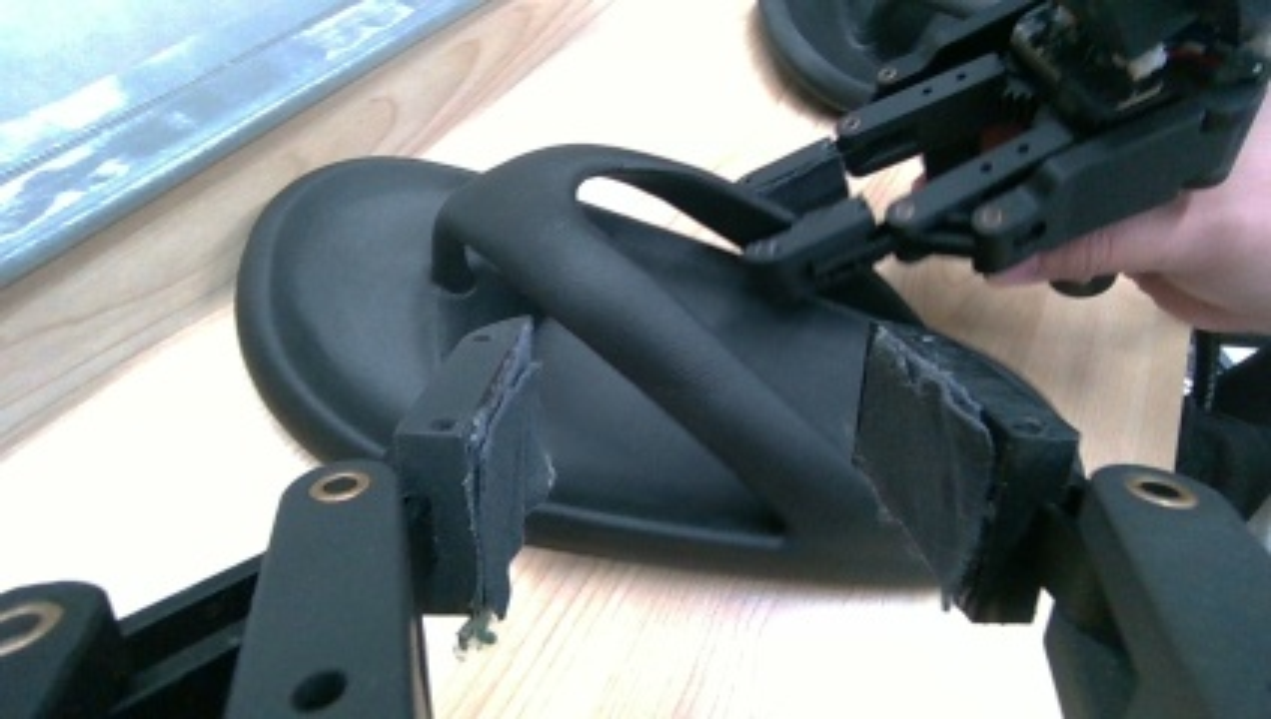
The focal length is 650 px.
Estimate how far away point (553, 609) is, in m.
0.182
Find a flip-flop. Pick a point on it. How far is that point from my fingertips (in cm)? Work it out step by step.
Where the fingertips would meet: pixel (693, 371), depth ~ 11.2 cm
Flip-flop: pixel (702, 387), depth ~ 16.7 cm
Forward = object depth - fingertip depth = 16.7 - 11.2 = 5.5 cm
Right of the fingertips ~ 0.7 cm
Down from the fingertips ~ 0.5 cm
Distance = sqrt(forward**2 + right**2 + down**2) = sqrt(5.5**2 + 0.7**2 + 0.5**2) = 5.6 cm
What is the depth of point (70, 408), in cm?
16.8
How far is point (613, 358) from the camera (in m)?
0.167
